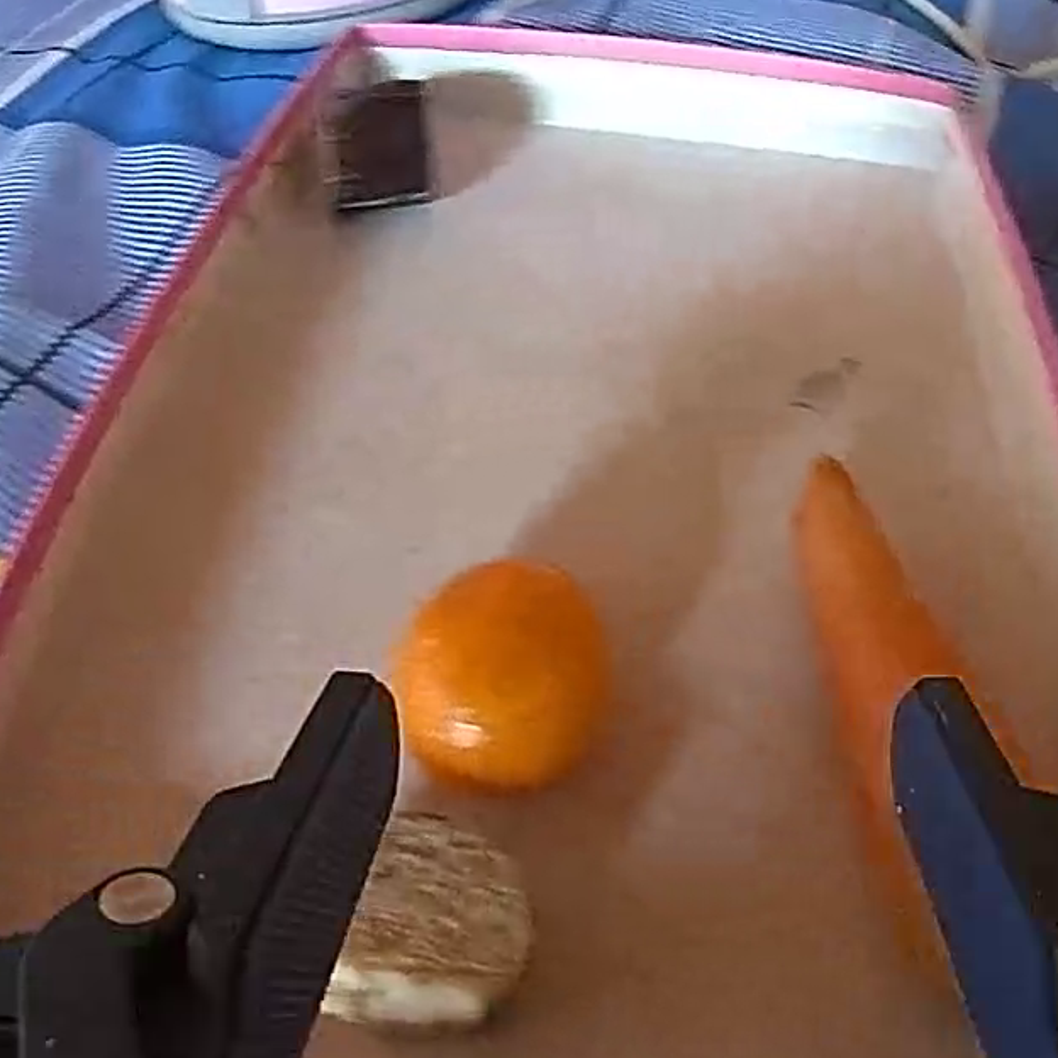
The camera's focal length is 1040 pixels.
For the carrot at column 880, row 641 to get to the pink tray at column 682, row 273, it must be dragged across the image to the left.
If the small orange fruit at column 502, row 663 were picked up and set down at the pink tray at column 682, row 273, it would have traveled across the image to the right.
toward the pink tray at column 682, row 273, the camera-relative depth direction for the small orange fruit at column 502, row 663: farther
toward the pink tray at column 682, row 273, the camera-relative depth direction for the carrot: farther
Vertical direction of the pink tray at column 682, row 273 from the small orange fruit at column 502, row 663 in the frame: up
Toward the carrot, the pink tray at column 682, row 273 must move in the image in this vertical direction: down.
